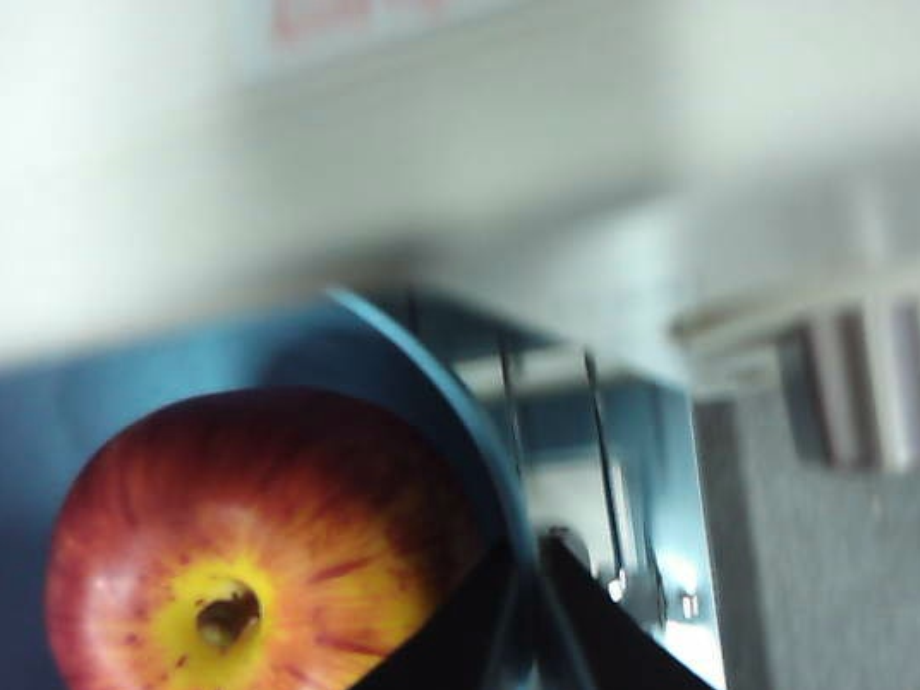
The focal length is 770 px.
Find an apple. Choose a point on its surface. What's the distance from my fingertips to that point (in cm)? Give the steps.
Where the fingertips would meet: pixel (531, 558), depth ≈ 13.4 cm
Apple: pixel (256, 541), depth ≈ 12.0 cm
Ahead = object depth − fingertip depth = 12.0 − 13.4 = -1.4 cm
Right of the fingertips ≈ -4.2 cm
Down from the fingertips ≈ -0.5 cm
Distance = √(ahead² + right² + down²) = √((-1.4)² + (-4.2)² + (-0.5)²) = 4.5 cm
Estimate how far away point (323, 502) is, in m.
0.12
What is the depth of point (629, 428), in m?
0.21
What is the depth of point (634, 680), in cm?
8.5
